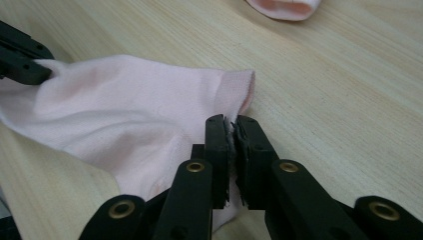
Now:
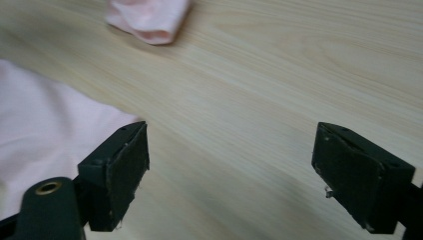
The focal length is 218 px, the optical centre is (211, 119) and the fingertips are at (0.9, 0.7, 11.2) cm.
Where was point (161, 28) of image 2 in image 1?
[303, 0]
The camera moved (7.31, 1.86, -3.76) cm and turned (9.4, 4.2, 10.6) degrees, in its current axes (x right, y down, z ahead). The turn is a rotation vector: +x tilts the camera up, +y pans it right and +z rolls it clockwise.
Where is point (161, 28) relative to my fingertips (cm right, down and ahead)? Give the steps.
Match in image 1: (303, 0)
Lens distortion: small
With the camera's turn undone = (303, 0) rotated by (-9.4, -4.2, -10.6) degrees = (261, 33)
Disparity in x = 261 − 161 = 100 px
Pixels from centre = 261 − 211 = 50 px
Depth = (focal length × move right − pixels from centre × move ahead) / disparity = (218 × 7.31 − 50 × (-3.76)) / 100 = (1593.58 − (-188)) / 100 = 1781.58 / 100 = 17.8 cm
Right of the camera = (x − centre x) × depth / focal length = (161 − 211) × 17.8 / 218 = -4.1 cm
Down from the camera = (y − centre y) × depth / focal length = (28 − 119) × 17.8 / 218 = -7.4 cm
Offset = (right, down, depth) − fingertips = (-4.1, -7.4, 17.8) − (0.9, 0.7, 11.2) = (-5.0, -8.1, 6.6) cm
Between the fingers? no
